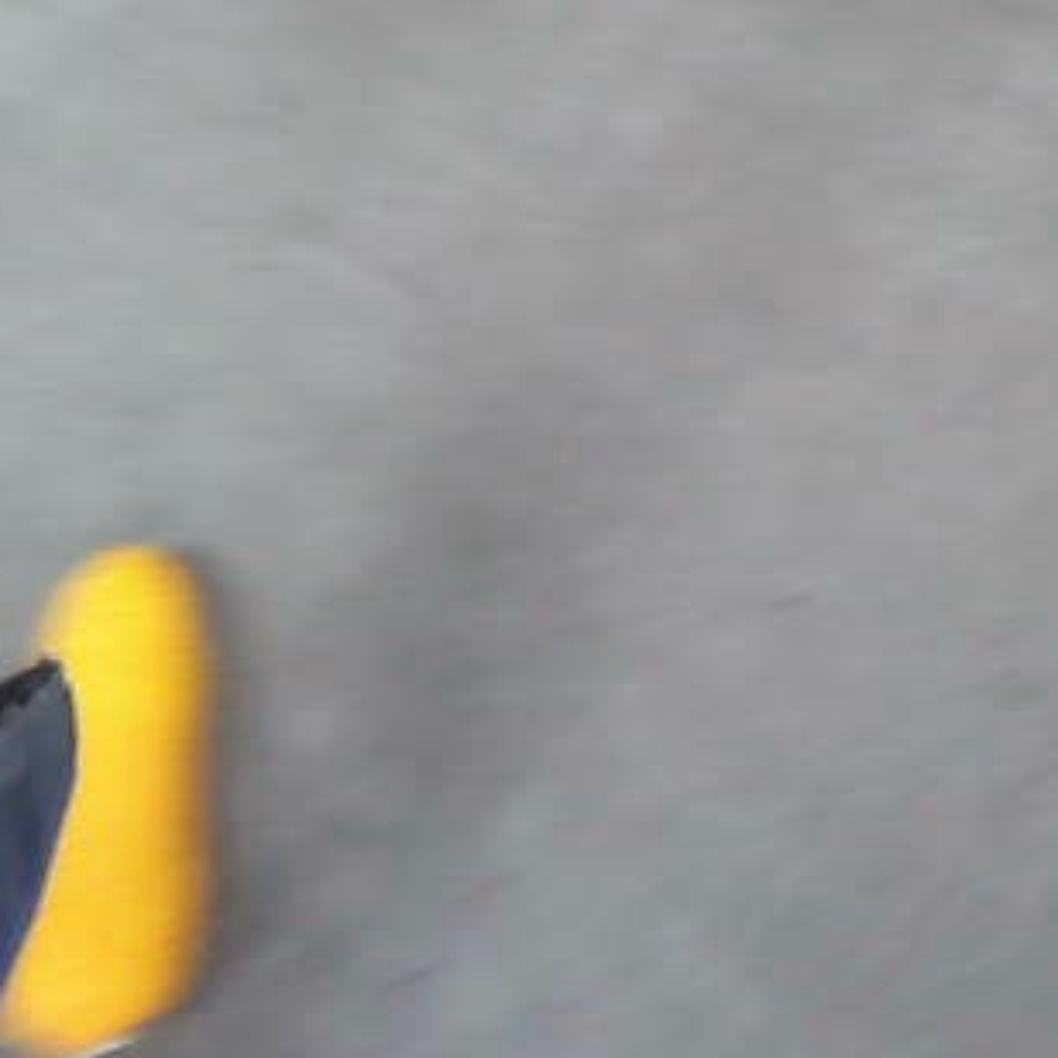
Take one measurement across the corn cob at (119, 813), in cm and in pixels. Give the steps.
Physical size ≈ 13.7 cm
Opposite edges: (94, 1054), (148, 549)
Apparent size = √((148 − 94)² + (1054 − 549)²) = 508 px
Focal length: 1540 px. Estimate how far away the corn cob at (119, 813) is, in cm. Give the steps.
Distance from the camera = focal length × physical size / apparent size = 1540 × 13.7 / 508 = 41.5 cm
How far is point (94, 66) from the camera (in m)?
0.563
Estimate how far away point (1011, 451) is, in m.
0.405
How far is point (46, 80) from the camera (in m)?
0.568
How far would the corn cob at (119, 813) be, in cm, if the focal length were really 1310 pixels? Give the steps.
Distance from the camera = focal length × physical size / apparent size = 1310 × 13.7 / 508 = 35.3 cm
